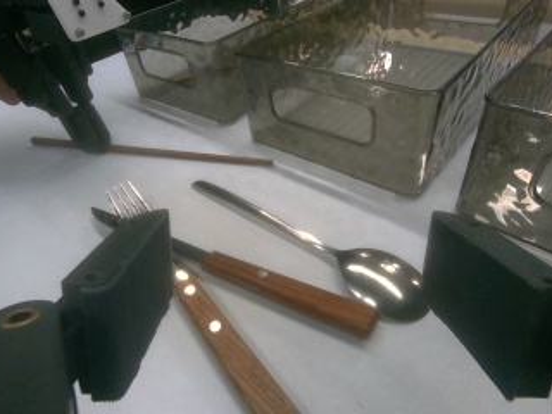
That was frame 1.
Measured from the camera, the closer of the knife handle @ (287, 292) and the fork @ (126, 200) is the knife handle.
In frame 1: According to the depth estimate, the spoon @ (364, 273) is 0.21 m from the camera.
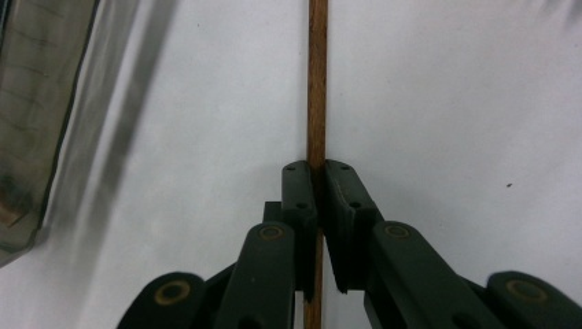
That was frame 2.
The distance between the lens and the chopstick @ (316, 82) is 0.10 m.
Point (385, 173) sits 0.11 m from the camera.
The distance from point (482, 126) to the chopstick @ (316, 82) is 0.06 m.
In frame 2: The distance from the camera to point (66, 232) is 0.12 m.
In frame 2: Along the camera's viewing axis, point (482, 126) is 0.10 m out.
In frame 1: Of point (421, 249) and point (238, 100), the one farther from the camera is point (238, 100).
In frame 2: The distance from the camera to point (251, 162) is 0.11 m.
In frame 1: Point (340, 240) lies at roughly 0.23 m from the camera.
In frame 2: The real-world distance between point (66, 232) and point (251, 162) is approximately 0.08 m.
